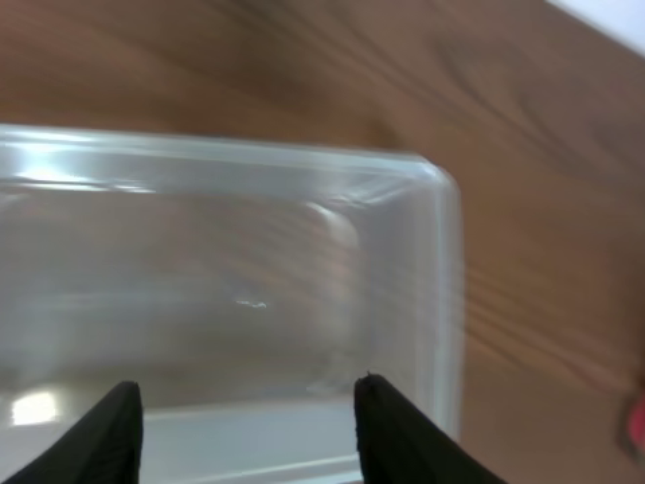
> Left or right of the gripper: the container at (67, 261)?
For the container, it's left.
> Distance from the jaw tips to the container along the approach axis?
Something like 191 mm.
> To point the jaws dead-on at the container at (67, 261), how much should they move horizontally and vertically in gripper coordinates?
Move the gripper 136 mm left and 71 mm down.
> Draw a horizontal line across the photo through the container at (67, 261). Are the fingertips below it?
Yes.
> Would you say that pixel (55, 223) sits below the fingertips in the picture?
No.
